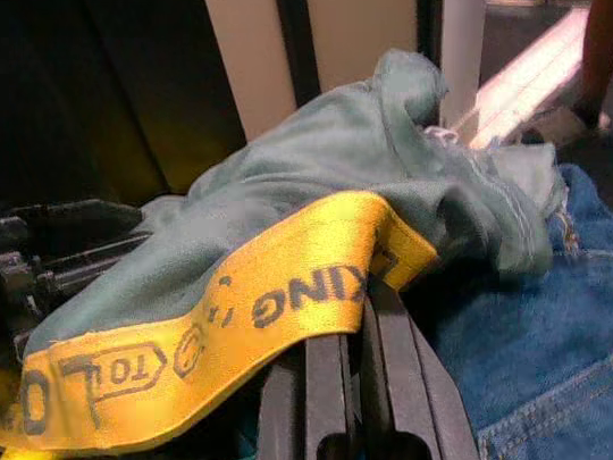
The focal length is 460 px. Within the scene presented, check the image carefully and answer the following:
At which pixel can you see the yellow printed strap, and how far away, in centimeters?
(220, 329), 9.5 centimeters

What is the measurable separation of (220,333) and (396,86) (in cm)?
12.0

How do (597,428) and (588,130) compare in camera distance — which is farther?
(588,130)

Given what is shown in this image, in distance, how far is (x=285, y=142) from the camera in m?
0.17

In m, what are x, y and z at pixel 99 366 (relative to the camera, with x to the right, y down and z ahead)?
(-0.054, 0.036, 0.119)

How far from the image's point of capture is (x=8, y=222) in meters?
0.17

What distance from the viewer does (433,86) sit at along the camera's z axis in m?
0.17

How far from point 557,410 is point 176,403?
0.14m

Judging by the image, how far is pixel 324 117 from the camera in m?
0.18

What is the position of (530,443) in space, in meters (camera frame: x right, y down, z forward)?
(0.078, 0.074, 0.159)

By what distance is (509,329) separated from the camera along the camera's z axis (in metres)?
0.19

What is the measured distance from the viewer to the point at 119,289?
0.13 meters

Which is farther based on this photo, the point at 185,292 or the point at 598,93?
the point at 598,93

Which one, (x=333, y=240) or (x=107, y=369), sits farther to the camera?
(x=107, y=369)

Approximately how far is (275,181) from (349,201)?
0.06 meters

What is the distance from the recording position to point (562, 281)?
204 millimetres

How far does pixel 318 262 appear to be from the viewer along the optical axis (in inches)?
3.40

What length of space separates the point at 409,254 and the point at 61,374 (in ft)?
0.34
